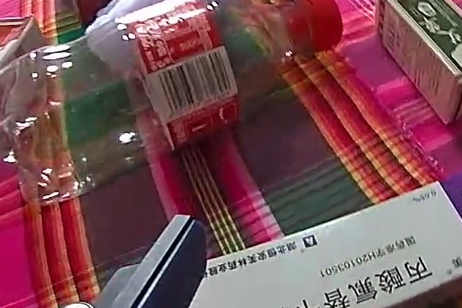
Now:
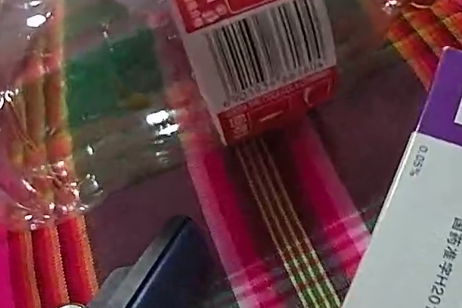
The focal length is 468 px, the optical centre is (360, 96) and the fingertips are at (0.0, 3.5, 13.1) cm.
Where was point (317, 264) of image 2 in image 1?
[235, 230]
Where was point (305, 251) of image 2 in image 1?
[229, 226]
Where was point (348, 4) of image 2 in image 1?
[245, 57]
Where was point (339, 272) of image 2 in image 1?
[251, 239]
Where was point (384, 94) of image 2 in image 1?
[279, 117]
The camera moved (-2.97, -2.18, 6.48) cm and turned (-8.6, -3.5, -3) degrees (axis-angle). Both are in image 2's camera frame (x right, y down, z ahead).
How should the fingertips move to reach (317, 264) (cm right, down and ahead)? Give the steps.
Same point in image 1: (235, 230)
Lens distortion: large, but it mostly cancels out here
Without the rotation = (235, 230) rotated by (8.6, 3.5, 3) degrees = (264, 150)
Shift in y = 150 - 264 = -114 px
Pixels from centre = 150 - 96 = 54 px
Depth = (focal length * move down - pixels from centre * move ahead) / shift = (468 * (-2.18) - 54 * 6.48) / (-114) = (-1020.24 - 349.92) / (-114) = -1370.16 / (-114) = 12.0 cm
Right of the camera: about -1.2 cm
Down from the camera: about 4.5 cm
Offset = (right, down, depth) - fingertips = (-1.2, 4.5, 12.0) - (0.0, 3.5, 13.1) = (-1.2, 1.0, -1.1) cm
Would closing now pinch that exact spot? yes
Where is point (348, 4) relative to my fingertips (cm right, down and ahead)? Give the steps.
Same point in image 1: (245, 57)
Lens distortion: small
Without the rotation = (245, 57) rotated by (8.6, 3.5, 3) degrees = (277, -20)
Shift in x = 277 - 348 = -71 px
Pixels from centre = 277 - 360 = -83 px
Depth = (focal length * move right - pixels from centre * move ahead) / shift = (468 * (-2.97) - (-83) * 6.48) / (-71) = (-1389.96 - (-537.84)) / (-71) = -852.12 / (-71) = 12.0 cm
Right of the camera = (x - centre x) * depth / focal length = (348 - 360) * 12.0 / 468 = -0.3 cm
Down from the camera = (y - centre y) * depth / focal length = (4 - 96) * 12.0 / 468 = -2.4 cm
Offset = (right, down, depth) - fingertips = (-0.3, -2.4, 12.0) - (0.0, 3.5, 13.1) = (-0.3, -5.9, -1.1) cm
Would closing now pinch that exact spot? no
